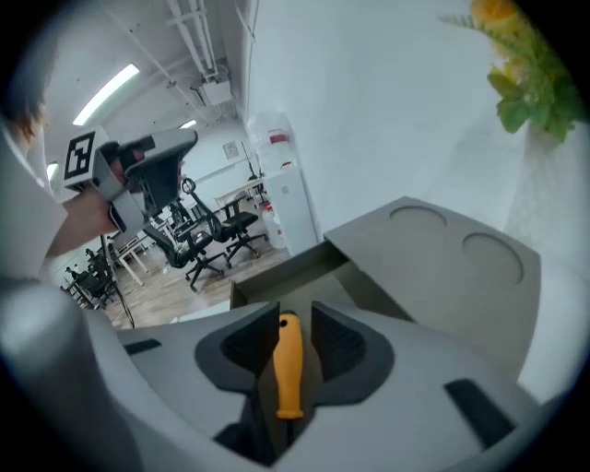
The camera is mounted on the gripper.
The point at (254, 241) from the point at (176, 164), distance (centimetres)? 200.3 centimetres
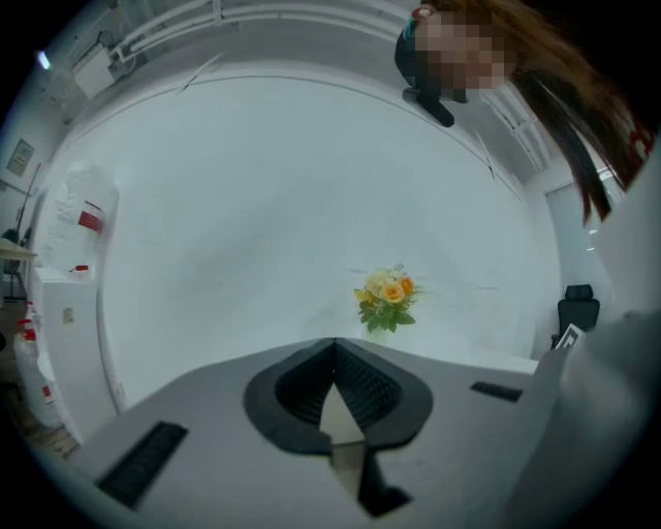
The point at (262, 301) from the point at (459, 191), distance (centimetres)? 106.7 centimetres
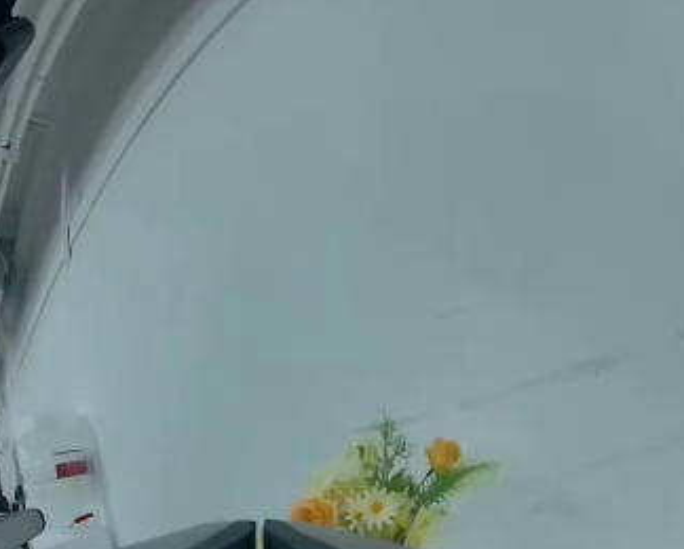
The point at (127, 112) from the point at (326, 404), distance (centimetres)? 138.1 centimetres
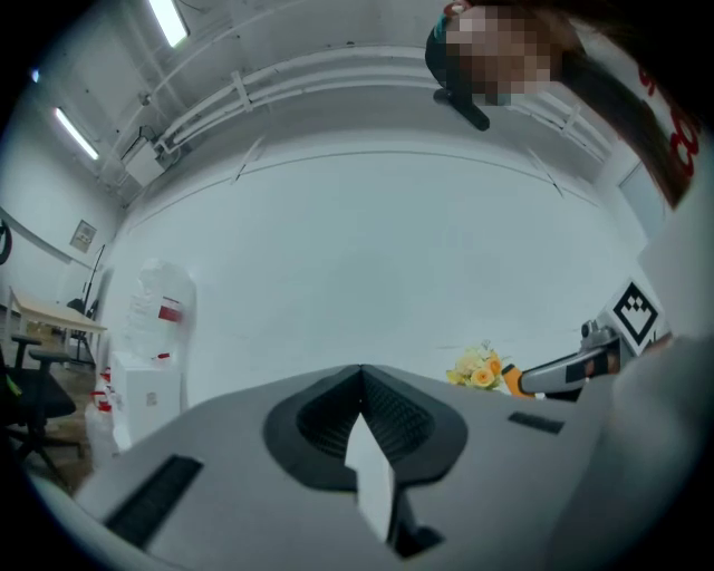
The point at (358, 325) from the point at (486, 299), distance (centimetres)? 46.8 centimetres
